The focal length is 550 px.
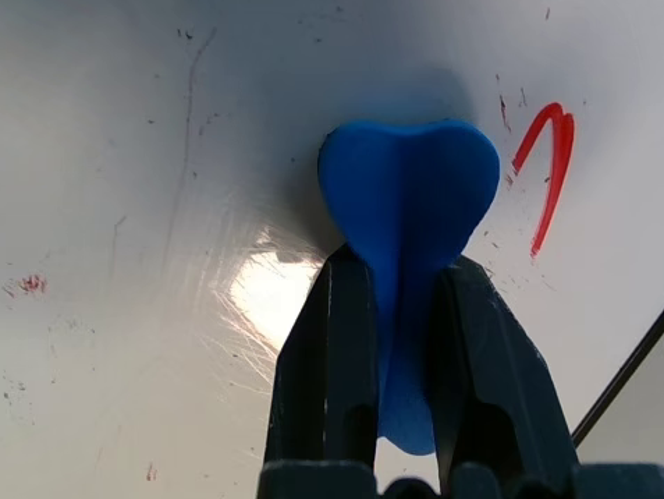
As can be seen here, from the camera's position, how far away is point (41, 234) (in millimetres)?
119

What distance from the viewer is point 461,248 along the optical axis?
107mm

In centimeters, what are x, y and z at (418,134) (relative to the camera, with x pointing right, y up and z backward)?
(1.6, 2.2, -10.3)

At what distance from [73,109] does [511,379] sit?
94 mm

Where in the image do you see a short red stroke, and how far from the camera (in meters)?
(560,166), 0.123 meters

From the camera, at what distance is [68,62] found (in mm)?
104

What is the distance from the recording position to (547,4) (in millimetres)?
106

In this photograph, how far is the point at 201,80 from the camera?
0.352 ft

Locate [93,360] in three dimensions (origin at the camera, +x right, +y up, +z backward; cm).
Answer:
(-5.8, -2.7, -13.7)

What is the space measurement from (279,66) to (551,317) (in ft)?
0.316

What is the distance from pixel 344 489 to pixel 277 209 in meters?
0.072

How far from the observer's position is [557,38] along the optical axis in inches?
4.29

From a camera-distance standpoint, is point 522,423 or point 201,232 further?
point 201,232

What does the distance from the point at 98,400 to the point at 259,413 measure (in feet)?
0.135

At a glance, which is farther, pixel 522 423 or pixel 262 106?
pixel 262 106

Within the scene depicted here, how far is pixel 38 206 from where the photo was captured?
116mm

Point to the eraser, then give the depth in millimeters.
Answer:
[408, 205], 106 millimeters

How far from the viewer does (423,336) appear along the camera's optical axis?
0.362 feet

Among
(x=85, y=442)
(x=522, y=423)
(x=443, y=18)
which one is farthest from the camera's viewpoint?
(x=85, y=442)
